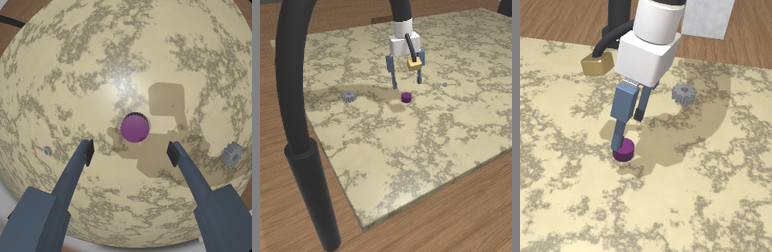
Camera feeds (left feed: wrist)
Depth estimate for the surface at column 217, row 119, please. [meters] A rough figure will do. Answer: 0.15 m.
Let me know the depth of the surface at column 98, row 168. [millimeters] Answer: 202 mm.
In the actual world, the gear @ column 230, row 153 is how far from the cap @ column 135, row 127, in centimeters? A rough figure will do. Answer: 19 cm.
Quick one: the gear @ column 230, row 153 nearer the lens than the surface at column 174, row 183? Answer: Yes.
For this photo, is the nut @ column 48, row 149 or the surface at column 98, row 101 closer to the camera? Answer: The surface at column 98, row 101.
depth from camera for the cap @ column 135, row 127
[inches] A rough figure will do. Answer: 6 in.
